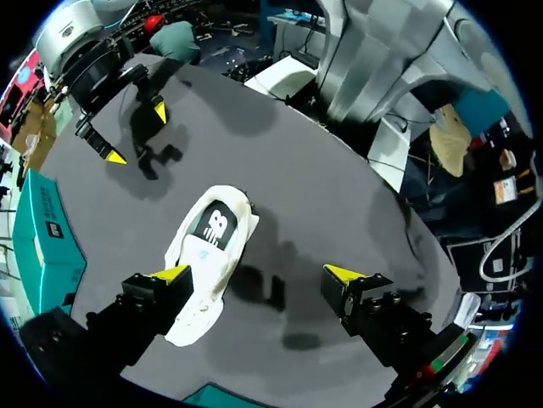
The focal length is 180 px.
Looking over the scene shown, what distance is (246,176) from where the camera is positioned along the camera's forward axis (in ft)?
1.11

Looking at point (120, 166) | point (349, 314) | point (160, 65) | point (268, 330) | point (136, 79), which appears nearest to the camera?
point (349, 314)

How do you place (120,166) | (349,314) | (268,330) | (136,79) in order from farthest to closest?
(120,166) → (268,330) → (136,79) → (349,314)

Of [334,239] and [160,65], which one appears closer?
[334,239]

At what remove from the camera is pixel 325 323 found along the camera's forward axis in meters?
0.28

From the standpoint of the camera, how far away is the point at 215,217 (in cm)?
23.7

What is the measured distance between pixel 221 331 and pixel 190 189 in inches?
10.84

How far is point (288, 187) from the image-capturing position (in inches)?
13.34

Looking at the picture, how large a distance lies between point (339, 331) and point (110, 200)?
0.57 metres

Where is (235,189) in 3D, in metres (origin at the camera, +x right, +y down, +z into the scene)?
(-0.038, -0.017, 0.226)

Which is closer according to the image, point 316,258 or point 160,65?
point 316,258

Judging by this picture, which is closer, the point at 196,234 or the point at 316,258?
the point at 196,234

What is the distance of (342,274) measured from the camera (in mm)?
87

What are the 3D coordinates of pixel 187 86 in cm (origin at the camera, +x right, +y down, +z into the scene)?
(-21.8, -32.6, 38.9)

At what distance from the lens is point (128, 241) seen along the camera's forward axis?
0.928 feet

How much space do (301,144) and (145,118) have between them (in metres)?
0.40

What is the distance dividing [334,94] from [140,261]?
781 millimetres

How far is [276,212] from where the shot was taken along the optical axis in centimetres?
32.5

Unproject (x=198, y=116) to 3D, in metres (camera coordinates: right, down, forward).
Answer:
(-0.156, -0.201, 0.364)

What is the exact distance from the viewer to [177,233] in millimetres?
224

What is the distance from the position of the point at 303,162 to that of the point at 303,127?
0.301 ft

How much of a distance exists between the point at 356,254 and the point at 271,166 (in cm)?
24.8

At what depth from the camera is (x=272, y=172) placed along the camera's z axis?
343 millimetres
